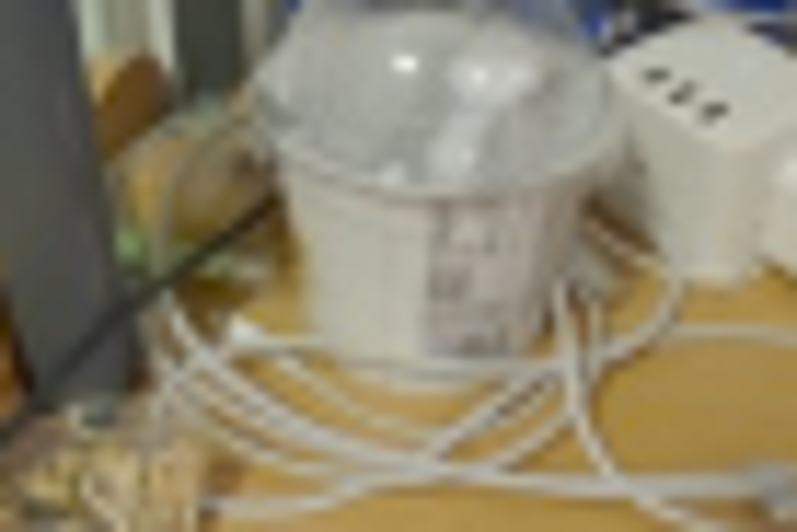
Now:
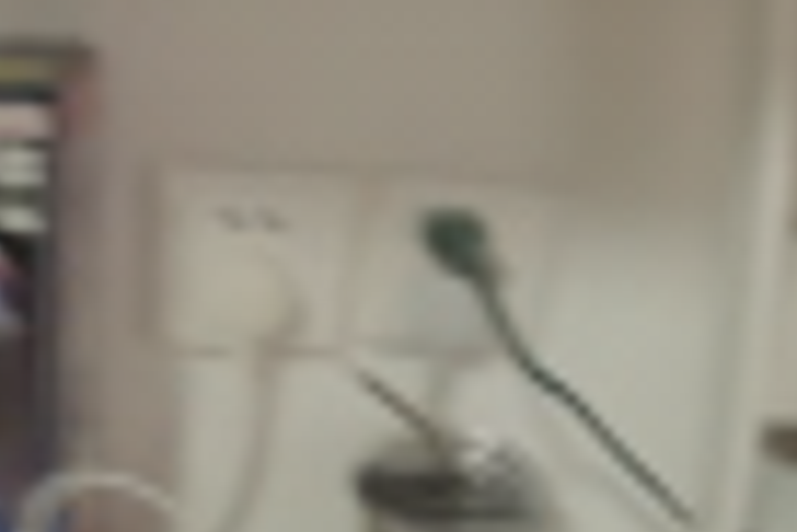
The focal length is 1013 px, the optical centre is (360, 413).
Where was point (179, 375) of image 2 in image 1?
out of view
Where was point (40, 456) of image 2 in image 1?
out of view
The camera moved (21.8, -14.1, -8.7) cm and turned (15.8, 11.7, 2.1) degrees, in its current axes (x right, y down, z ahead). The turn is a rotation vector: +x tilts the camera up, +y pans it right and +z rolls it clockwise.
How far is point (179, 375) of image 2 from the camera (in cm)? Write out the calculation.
In image 1: out of view, so can't triangulate
Depth by eye ≈ 48.5 cm
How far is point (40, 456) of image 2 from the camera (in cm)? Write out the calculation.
In image 1: out of view, so can't triangulate
Depth by eye ≈ 41.2 cm
